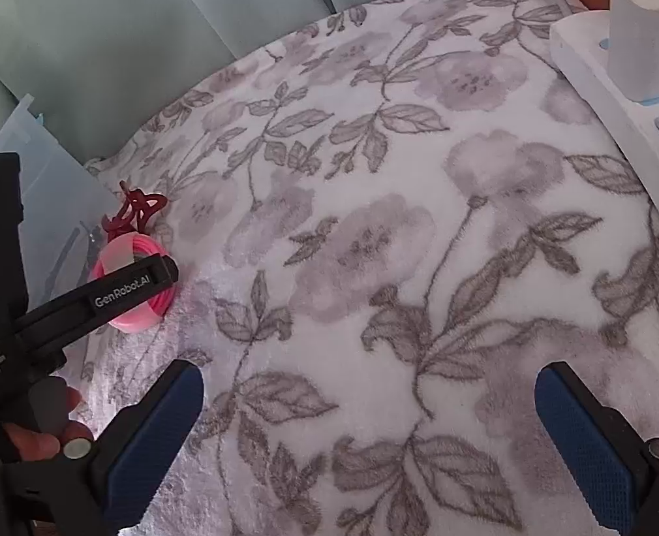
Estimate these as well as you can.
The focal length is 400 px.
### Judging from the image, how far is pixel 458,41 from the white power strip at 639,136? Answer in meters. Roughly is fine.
0.17 m

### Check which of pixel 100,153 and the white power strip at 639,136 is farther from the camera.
pixel 100,153

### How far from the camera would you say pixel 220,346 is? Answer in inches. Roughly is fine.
9 in

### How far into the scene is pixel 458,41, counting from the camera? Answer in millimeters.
246 mm

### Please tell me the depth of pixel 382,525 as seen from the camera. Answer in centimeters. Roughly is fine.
14 cm

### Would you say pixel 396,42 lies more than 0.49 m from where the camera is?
nope

